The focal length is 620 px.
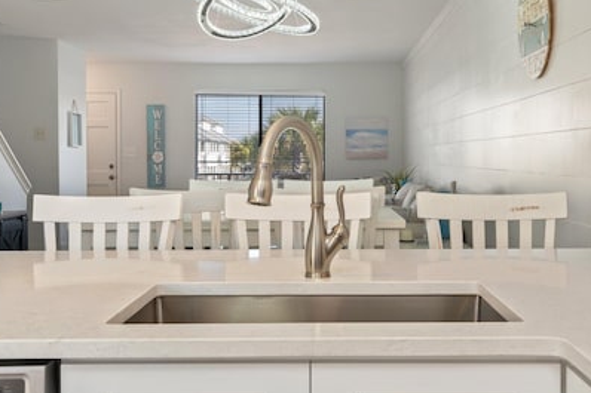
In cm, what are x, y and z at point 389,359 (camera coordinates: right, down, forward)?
(14, 23, 91)

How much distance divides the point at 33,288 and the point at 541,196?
4.51 ft

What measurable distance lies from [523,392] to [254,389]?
385 mm

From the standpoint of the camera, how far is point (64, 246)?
6.63 meters

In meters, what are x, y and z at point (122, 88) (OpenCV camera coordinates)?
(-2.40, -1.51, 8.50)

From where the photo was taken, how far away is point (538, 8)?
2893 mm

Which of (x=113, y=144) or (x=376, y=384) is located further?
(x=113, y=144)

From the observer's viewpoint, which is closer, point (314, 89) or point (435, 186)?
point (435, 186)

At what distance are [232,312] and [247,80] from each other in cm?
750

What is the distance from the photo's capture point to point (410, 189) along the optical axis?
5862 mm

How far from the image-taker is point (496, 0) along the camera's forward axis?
3.72 metres

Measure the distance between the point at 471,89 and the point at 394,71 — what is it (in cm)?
432

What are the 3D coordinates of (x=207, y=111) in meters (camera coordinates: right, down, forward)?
(-1.24, -1.19, 8.62)

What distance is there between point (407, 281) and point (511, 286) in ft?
0.68

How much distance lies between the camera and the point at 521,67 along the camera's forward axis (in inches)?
127

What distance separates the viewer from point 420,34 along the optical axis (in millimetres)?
6500

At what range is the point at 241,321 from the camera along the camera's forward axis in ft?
4.41

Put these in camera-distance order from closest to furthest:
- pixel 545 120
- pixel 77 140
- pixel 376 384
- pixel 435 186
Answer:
pixel 376 384
pixel 545 120
pixel 435 186
pixel 77 140

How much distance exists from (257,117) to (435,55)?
345 cm

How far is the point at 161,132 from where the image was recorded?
8500 millimetres

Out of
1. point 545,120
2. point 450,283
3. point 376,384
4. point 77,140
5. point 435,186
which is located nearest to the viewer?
point 376,384

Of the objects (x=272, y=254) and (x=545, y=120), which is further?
(x=545, y=120)

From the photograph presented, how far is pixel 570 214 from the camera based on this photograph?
8.69ft
